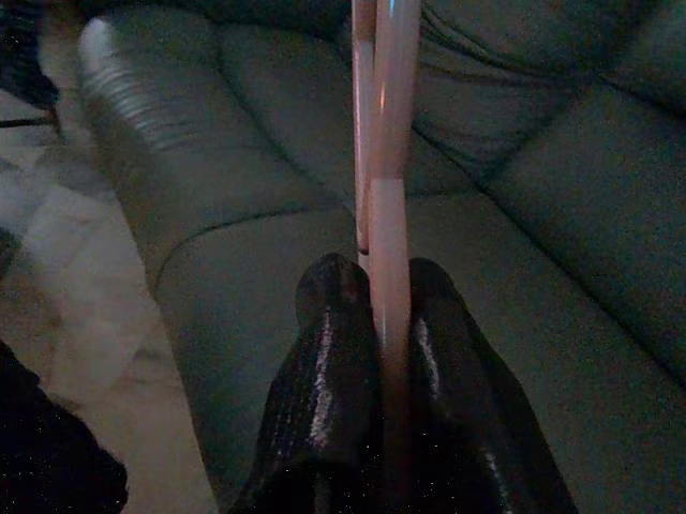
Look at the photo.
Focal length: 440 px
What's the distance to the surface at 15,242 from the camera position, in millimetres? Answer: 887 mm
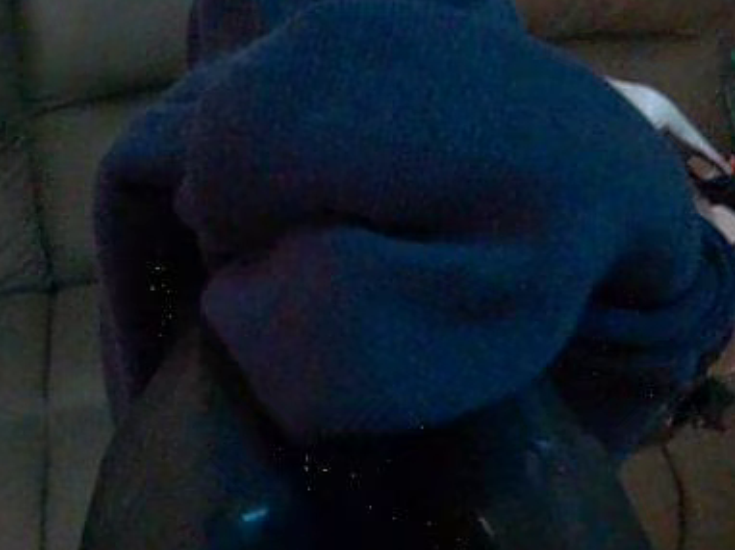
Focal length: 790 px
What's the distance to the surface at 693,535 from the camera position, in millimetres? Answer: 745 mm
